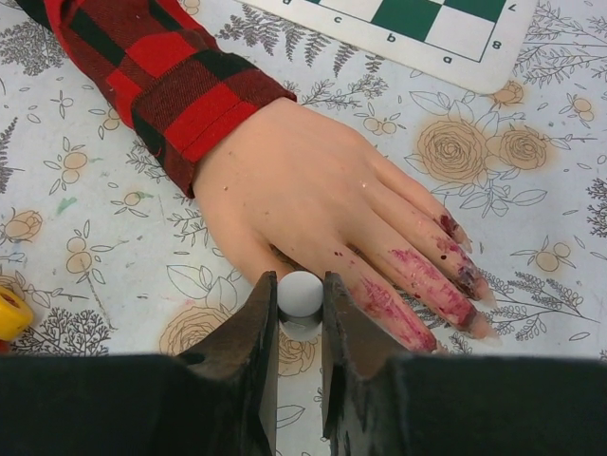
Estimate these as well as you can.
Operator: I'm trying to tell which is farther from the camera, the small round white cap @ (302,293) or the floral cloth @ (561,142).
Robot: The floral cloth is further.
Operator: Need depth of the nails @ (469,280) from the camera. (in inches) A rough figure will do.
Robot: 8 inches.
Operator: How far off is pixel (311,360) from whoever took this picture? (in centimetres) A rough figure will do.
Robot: The camera is 19 centimetres from pixel (311,360).
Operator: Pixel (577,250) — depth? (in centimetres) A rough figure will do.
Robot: About 21 centimetres from the camera.
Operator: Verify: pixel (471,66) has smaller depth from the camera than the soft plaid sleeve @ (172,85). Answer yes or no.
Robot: no
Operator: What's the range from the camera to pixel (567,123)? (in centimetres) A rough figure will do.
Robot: The camera is 24 centimetres from pixel (567,123).
